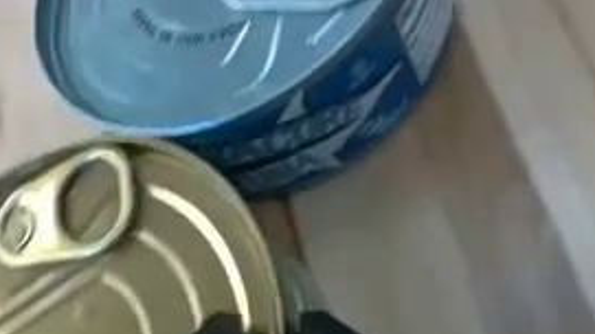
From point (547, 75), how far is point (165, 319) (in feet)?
0.260

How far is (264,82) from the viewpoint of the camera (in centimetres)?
11.4

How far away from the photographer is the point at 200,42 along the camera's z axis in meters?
0.121

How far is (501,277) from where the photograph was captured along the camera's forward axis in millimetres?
120

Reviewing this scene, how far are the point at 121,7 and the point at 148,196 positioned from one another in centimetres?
3.9

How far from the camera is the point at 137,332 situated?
108mm

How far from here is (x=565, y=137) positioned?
0.417 feet

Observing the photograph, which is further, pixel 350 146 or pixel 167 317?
pixel 350 146

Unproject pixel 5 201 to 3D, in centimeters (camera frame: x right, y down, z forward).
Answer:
(-5.3, 0.6, 12.3)

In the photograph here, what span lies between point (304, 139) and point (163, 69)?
27mm

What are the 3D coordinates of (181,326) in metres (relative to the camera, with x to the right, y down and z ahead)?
(-0.018, 0.024, 0.107)

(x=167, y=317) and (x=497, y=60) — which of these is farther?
(x=497, y=60)

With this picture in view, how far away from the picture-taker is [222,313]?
0.102 m

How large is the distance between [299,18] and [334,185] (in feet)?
0.115

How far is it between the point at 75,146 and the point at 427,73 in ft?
0.214

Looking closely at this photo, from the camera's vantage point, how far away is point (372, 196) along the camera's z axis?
13.4cm

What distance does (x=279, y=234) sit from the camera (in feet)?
0.452

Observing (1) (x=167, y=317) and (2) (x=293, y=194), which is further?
(2) (x=293, y=194)

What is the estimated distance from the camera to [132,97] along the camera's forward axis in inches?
4.79

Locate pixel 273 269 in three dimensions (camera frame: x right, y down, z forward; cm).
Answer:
(-0.4, 1.5, 10.6)
